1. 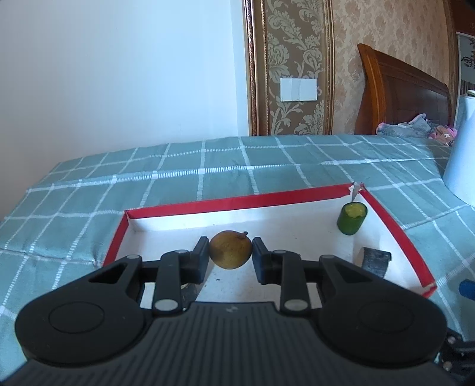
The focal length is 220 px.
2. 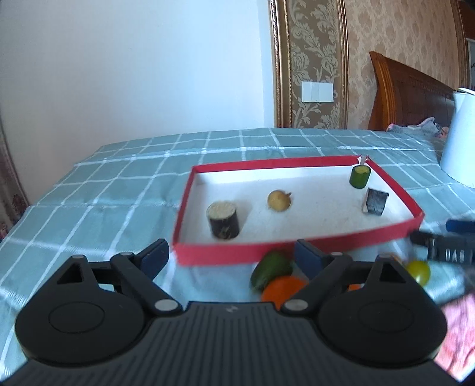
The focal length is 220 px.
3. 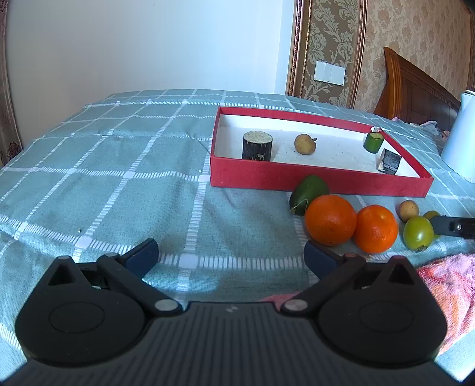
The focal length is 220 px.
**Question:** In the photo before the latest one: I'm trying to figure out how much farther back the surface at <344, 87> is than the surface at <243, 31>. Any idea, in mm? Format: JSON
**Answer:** {"estimate_mm": 140}

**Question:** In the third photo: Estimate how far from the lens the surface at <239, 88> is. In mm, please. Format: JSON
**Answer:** {"estimate_mm": 865}

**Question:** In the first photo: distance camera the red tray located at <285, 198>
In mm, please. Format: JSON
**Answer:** {"estimate_mm": 276}

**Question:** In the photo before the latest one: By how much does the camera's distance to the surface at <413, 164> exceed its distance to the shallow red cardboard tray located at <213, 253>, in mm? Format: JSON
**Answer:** {"estimate_mm": 206}

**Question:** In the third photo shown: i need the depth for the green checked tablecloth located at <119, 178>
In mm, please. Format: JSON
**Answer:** {"estimate_mm": 226}

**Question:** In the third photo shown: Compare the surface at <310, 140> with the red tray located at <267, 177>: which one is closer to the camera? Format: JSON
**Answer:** {"estimate": "red tray located at <267, 177>"}

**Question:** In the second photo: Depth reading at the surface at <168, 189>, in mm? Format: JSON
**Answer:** {"estimate_mm": 369}

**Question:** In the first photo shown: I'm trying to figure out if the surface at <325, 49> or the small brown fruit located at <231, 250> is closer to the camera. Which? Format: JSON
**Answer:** {"estimate": "small brown fruit located at <231, 250>"}

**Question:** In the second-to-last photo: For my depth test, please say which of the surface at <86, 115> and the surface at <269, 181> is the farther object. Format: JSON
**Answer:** {"estimate": "surface at <86, 115>"}

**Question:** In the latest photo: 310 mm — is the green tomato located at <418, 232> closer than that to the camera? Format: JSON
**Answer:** {"estimate": true}

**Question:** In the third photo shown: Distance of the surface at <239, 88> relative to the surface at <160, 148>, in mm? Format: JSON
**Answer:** {"estimate_mm": 694}

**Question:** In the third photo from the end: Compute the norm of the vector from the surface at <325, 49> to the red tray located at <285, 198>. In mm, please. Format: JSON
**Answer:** {"estimate_mm": 786}

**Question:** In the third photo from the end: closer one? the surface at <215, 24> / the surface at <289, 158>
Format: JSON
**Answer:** {"estimate": "surface at <289, 158>"}

